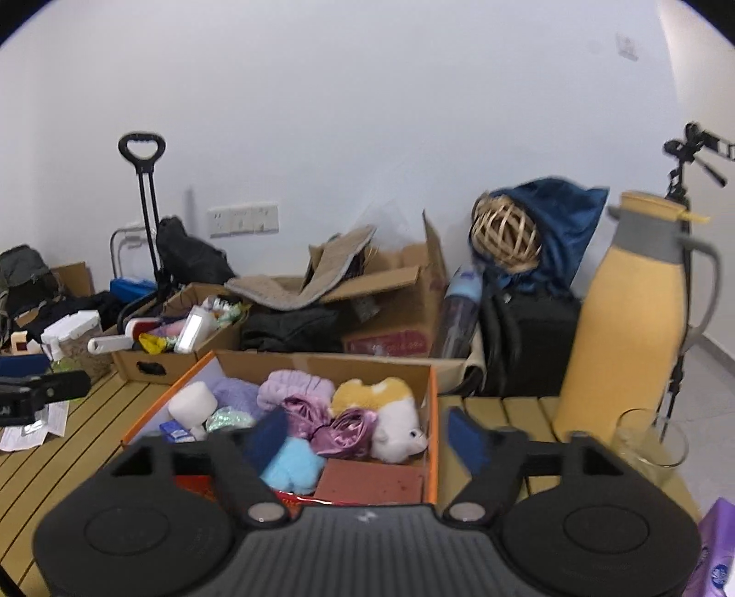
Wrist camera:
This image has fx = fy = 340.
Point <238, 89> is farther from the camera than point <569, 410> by 44 cm.
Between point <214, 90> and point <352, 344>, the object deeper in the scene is point <214, 90>.
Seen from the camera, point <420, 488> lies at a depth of 29 cm.
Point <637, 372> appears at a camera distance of 27 cm.
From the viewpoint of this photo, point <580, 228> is 67 cm away.
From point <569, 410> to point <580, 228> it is 53 cm.
